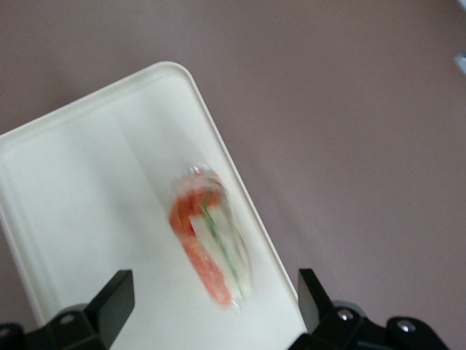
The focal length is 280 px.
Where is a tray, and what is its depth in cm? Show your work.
Location: (88, 170)
Edges: (29, 295), (247, 193)
Span in the image = sqrt((247 - 29)**2 + (295 - 193)**2) = 241 px
Physical span ~ 26.6 cm
Distance = focal length * physical span / span in the image = 280 * 26.6 / 241 = 30.9 cm
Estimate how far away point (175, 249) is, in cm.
31.8
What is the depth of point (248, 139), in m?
0.336
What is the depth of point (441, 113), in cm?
33.9
